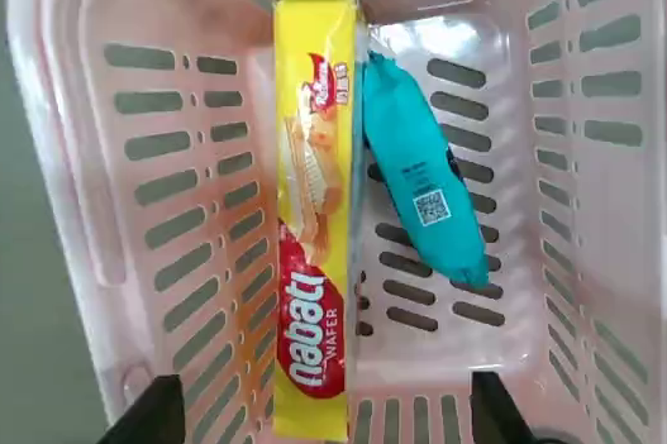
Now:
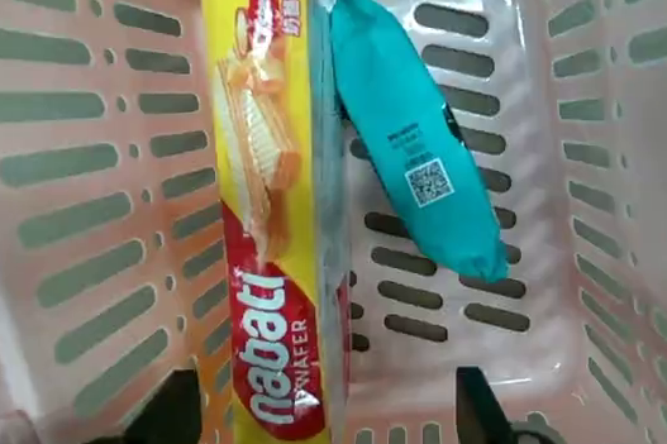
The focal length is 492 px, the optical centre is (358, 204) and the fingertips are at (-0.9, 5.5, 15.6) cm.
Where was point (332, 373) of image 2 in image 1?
[350, 351]
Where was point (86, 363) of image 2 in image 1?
[180, 333]
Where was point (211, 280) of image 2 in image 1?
[254, 272]
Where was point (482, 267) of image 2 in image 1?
[469, 275]
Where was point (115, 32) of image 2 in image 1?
[197, 79]
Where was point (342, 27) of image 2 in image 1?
[371, 83]
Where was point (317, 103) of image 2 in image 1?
[354, 150]
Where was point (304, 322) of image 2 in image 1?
[335, 311]
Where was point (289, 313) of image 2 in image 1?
[325, 303]
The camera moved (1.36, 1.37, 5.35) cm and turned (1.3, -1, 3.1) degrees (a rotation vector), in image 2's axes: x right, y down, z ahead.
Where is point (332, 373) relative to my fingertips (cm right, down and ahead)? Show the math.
Same point in image 1: (350, 351)
Lens distortion: small
Without the rotation = (350, 351) rotated by (-1.3, 1, -3.1) degrees = (367, 363)
Disparity in x = 367 - 332 = 35 px
Pixels from centre = 367 - 358 = 9 px
Depth = (focal length * move right - pixels from centre * move ahead) / disparity = (492 * 1.36 - 9 * 5.35) / 35 = (669.12 - 48.15) / 35 = 620.97 / 35 = 17.7 cm
Right of the camera = (x - centre x) * depth / focal length = (332 - 358) * 17.7 / 492 = -0.9 cm
Down from the camera = (y - centre y) * depth / focal length = (373 - 204) * 17.7 / 492 = 6.1 cm
From the fingertips = (right, down, depth) - fingertips = (-0.9, 6.1, 17.7) - (-0.9, 5.5, 15.6) = (0.0, 0.6, 2.1) cm
Between the fingers? no
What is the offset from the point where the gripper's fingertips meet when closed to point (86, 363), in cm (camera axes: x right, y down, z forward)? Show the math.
Same point in image 1: (180, 333)
Lens distortion: small
Without the rotation = (180, 333) rotated by (-1.3, 1, -3.1) degrees = (196, 353)
Disparity in x = 196 - 86 = 110 px
Pixels from centre = 196 - 358 = -162 px
Depth = (focal length * move right - pixels from centre * move ahead) / disparity = (492 * 1.36 - (-162) * 5.35) / 110 = (669.12 - (-866.7)) / 110 = 1535.82 / 110 = 14.0 cm
Right of the camera = (x - centre x) * depth / focal length = (86 - 358) * 14.0 / 492 = -7.7 cm
Down from the camera = (y - centre y) * depth / focal length = (363 - 204) * 14.0 / 492 = 4.5 cm
From the fingertips = (right, down, depth) - fingertips = (-7.7, 4.5, 14.0) - (-0.9, 5.5, 15.6) = (-6.8, -1.0, -1.6) cm
Between the fingers? no
